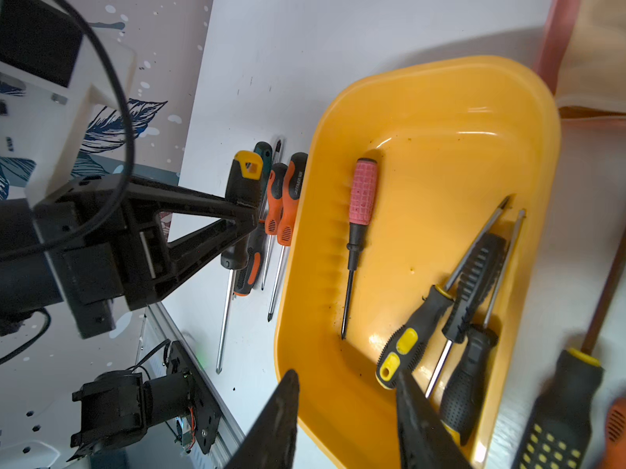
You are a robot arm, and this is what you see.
Looking at the image, does the black-and-yellow flat-blade screwdriver at <403, 350> sit to the right of the end effector? Yes or no? yes
how far ahead along the gripper direction is the black-and-yellow flat-blade screwdriver at <403, 350>
Use cm. 7.3 cm
